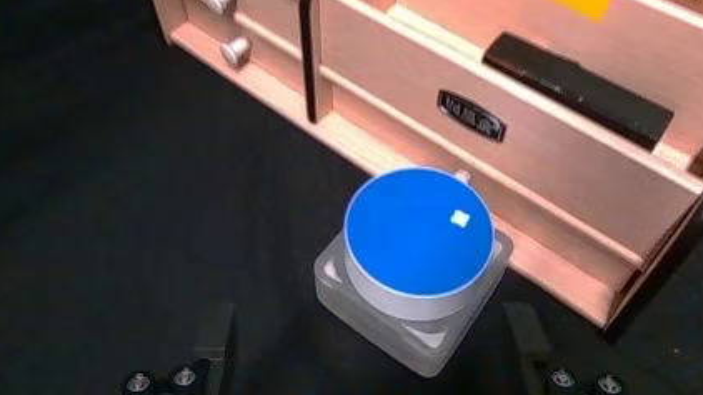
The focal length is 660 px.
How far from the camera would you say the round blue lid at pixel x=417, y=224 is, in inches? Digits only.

9.3

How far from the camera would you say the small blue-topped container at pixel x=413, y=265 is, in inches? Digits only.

8.9

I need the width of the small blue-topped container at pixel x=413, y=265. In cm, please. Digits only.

6.1

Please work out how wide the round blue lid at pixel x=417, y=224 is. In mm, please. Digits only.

52

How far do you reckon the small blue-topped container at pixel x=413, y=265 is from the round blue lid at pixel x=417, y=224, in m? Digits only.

0.017

